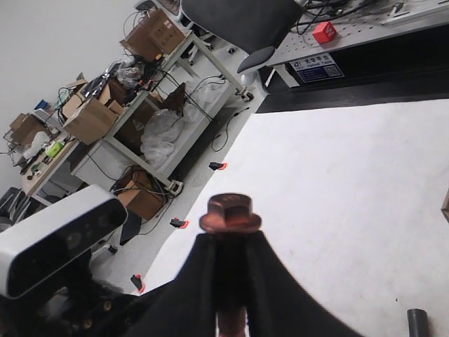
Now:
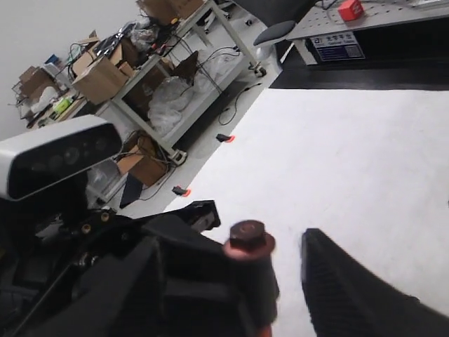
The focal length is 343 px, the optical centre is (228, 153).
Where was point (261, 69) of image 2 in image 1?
[248, 94]
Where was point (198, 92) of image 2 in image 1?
[189, 122]
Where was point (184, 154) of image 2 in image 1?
[180, 184]
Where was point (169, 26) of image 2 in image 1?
[154, 62]
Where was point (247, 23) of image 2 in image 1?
[229, 51]
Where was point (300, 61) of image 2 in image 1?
[283, 84]
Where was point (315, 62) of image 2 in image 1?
[297, 84]
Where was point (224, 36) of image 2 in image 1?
[209, 66]
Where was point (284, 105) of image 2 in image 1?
[272, 129]
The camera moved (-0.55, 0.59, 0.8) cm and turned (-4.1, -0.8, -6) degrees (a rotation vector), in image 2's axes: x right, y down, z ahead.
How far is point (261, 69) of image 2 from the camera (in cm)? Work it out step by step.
In image 1: (248, 94)
Lens distortion: small
Corrected for the turn = (248, 94) rotated by (4.1, 0.8, 6) degrees = (261, 71)
Shift in y = 71 − 69 = 2 px, too small to triangulate
Estimated depth ≈ 245.2 cm
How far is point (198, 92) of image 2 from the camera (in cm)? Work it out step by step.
In image 1: (189, 122)
Lens distortion: small
Corrected for the turn = (189, 122) rotated by (4.1, 0.8, 6) degrees = (198, 93)
Shift in y = 93 − 92 = 1 px, too small to triangulate
Estimated depth ≈ 249.0 cm
